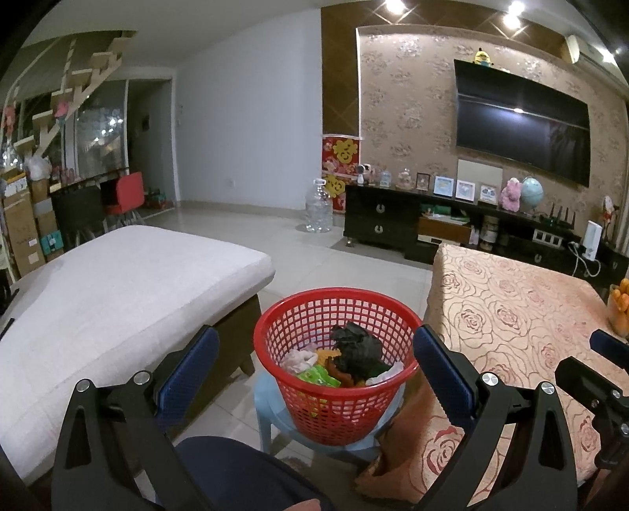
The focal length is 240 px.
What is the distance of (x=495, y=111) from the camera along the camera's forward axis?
1081 mm

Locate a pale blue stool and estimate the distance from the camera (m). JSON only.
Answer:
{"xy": [271, 409], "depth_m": 0.353}

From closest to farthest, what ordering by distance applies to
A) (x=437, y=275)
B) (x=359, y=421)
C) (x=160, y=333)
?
(x=359, y=421)
(x=160, y=333)
(x=437, y=275)

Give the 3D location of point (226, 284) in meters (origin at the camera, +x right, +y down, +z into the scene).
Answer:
(-0.179, 0.047, 0.473)

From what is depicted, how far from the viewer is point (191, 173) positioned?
2.894 metres

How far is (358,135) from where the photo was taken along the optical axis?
176.1cm

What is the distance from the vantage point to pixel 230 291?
1.576 feet

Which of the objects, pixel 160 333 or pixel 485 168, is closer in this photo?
pixel 160 333

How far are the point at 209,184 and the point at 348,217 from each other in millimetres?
2092

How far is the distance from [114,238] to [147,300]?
21.70 inches

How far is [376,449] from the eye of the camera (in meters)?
0.288

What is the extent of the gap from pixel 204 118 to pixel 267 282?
291.0 cm

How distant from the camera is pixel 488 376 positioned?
64mm

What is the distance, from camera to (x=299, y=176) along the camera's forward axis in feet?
7.205

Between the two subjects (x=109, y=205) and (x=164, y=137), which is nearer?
(x=109, y=205)

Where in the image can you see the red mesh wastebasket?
(356, 417)

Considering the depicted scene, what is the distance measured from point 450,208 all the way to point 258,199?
6.255 ft

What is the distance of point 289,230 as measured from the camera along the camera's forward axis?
6.752 ft

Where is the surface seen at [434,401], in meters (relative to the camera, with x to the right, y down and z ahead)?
(0.148, 0.174, 0.239)
